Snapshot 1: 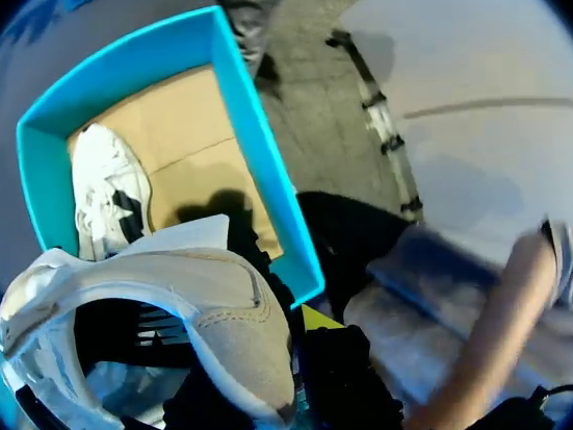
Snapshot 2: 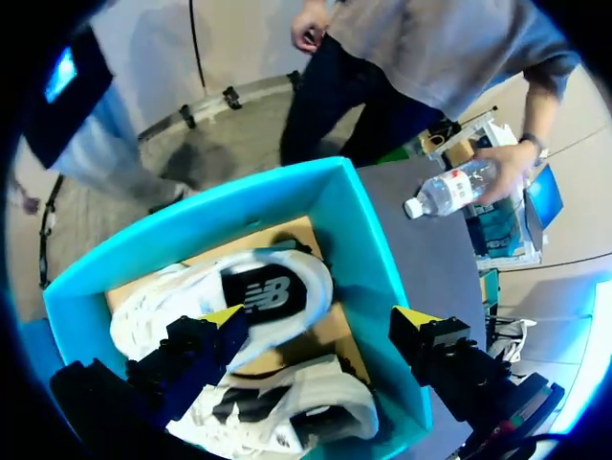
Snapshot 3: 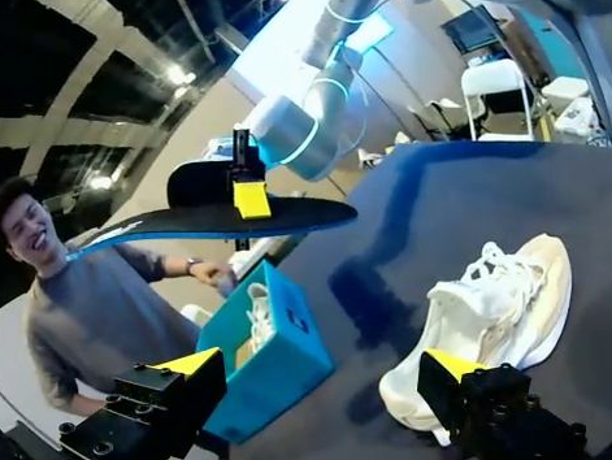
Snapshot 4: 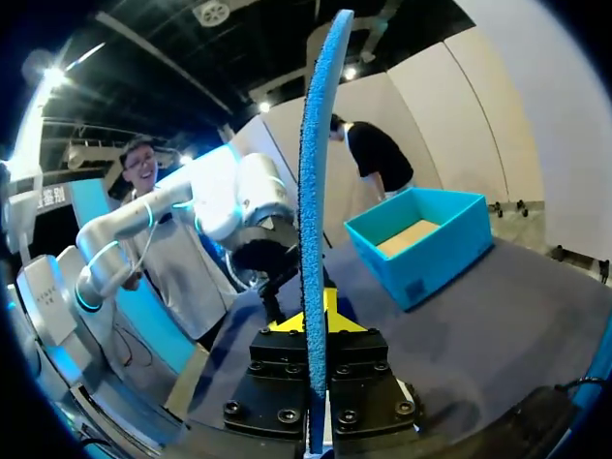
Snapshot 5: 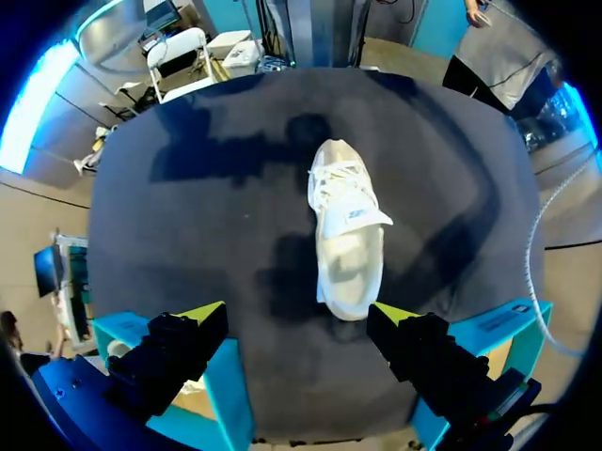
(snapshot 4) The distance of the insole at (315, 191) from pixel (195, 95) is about 5055 millimetres.
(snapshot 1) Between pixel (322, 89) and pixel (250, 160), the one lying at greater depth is pixel (322, 89).
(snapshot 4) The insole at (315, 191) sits 61 millimetres from the camera.
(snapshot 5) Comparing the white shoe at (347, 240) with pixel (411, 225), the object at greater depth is pixel (411, 225).
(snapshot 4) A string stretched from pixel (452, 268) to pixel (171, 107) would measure 5216 millimetres.
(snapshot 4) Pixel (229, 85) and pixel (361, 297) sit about 5004 millimetres from each other.
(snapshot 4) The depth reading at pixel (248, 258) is 274 millimetres.
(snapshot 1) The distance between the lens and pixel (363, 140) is 1325 millimetres.
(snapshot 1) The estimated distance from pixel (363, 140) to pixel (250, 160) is 1227 millimetres.
